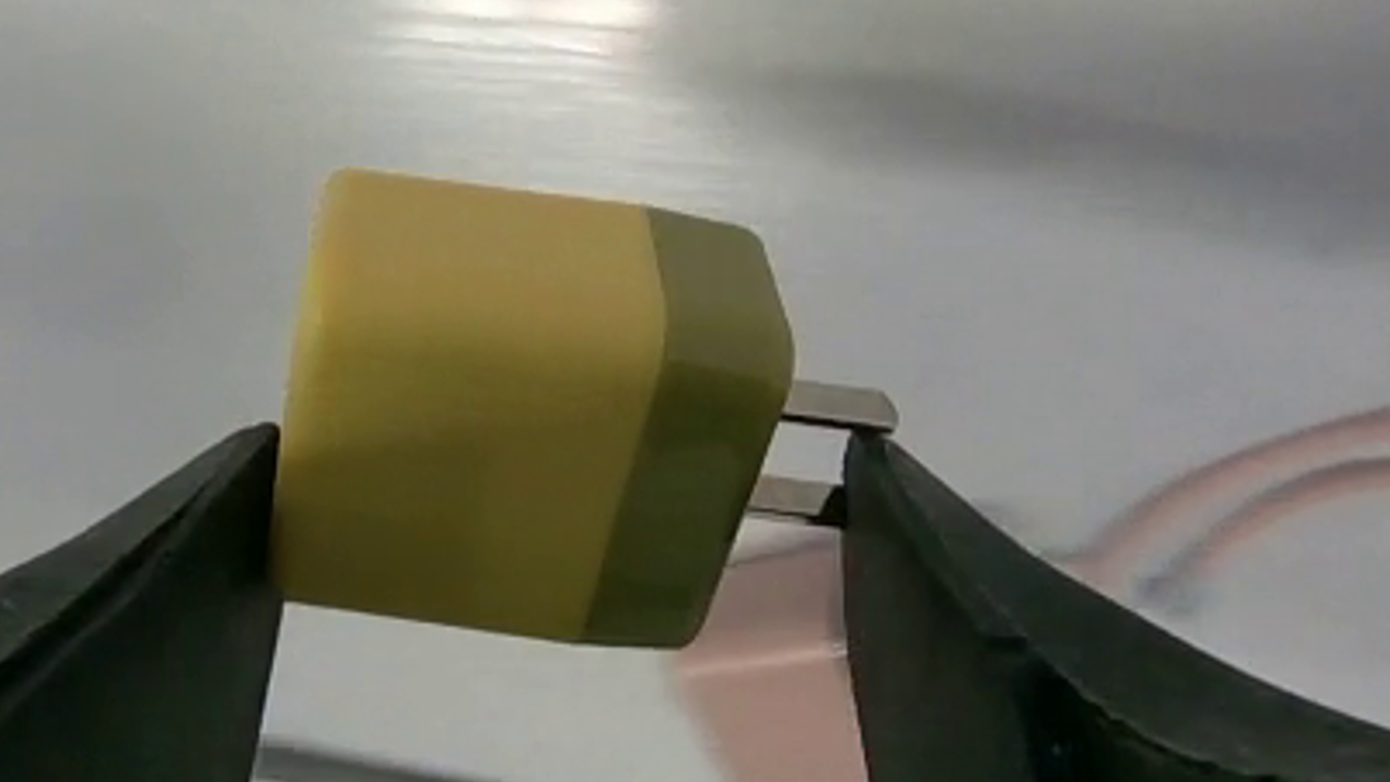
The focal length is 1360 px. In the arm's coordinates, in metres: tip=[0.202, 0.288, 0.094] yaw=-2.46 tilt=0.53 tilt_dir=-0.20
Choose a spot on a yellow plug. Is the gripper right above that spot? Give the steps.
Yellow plug: pixel (541, 382)
Where the gripper would land: (563, 466)
Offset right in the picture ~ 0.005 m
Offset up in the picture ~ 0.023 m
Picture right, in the arm's axes = (cos(yaw), sin(yaw)) = (cos(-2.46), sin(-2.46)) = (-0.777, -0.630)
Picture up, in the arm's axes = (-sin(yaw), cos(yaw)) = (0.630, -0.777)
Move = offset right * picture right + offset up * picture up = 0.005 * (-0.777, -0.630) + 0.023 * (0.630, -0.777) = (0.011, -0.021) m
New position = tip + move = (0.202, 0.288) + (0.011, -0.021) = (0.213, 0.267) m
Distance to move = sqrt(0.011**2 + (-0.021)**2) = 0.024 m
Lined up (within 0.02 m)? 0.024 >= 0.02, so no
